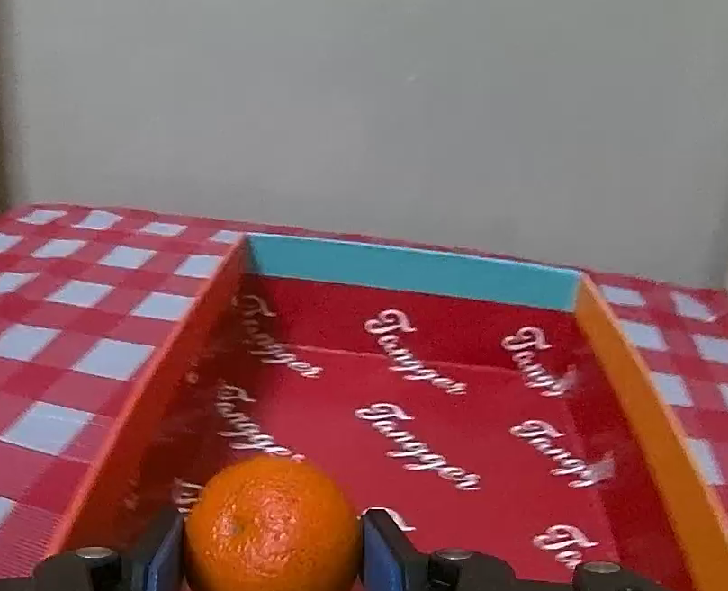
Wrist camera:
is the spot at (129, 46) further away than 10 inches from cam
yes
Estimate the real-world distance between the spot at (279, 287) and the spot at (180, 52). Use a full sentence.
From the spot at (279, 287) to the spot at (180, 52) it is 11.4 inches.
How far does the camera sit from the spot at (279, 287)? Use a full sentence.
The spot at (279, 287) lies at roughly 12.3 inches from the camera.
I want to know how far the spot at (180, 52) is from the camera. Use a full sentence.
The spot at (180, 52) is at a depth of 19.8 inches.
